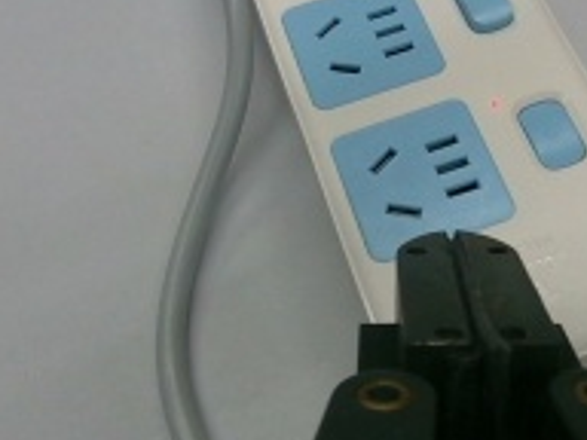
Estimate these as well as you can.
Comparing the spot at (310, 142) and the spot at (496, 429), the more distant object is the spot at (310, 142).
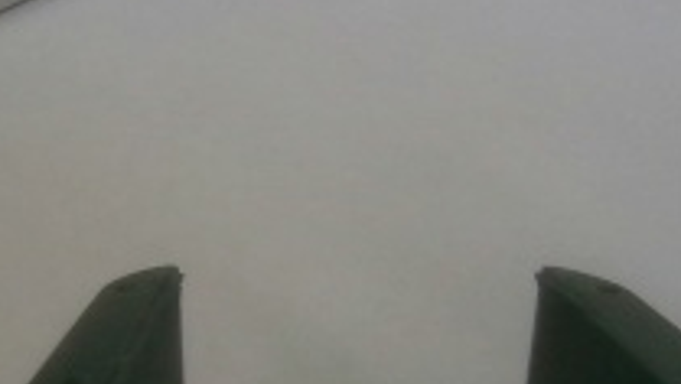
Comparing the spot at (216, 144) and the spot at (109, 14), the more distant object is the spot at (109, 14).
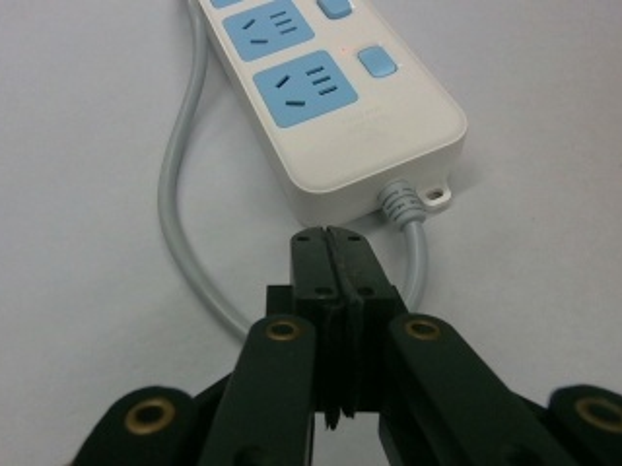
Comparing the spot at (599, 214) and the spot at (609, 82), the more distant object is the spot at (609, 82).
